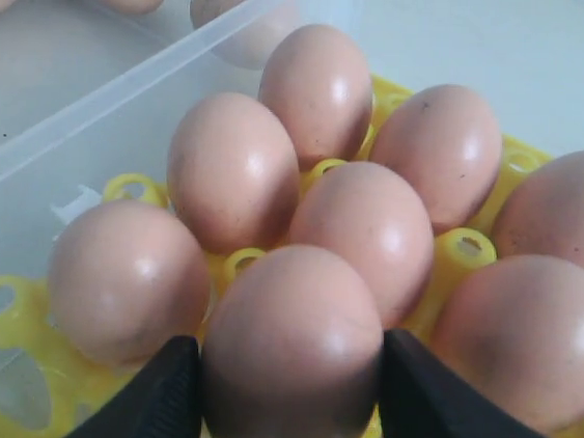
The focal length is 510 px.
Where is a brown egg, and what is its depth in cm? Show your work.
Location: (292, 328)
Edges: (202, 354), (377, 377)
Apparent span = √((377 - 202)² + (377 - 354)²) = 177 px
Actual span ≈ 3.5 cm
Distance = focal length × actual span / apparent span = 510 × 3.5 / 177 = 10.1 cm
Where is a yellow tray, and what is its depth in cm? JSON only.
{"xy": [447, 275], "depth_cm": 14.8}
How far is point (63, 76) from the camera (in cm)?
26.1
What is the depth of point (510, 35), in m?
0.32
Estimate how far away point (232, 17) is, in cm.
17.9
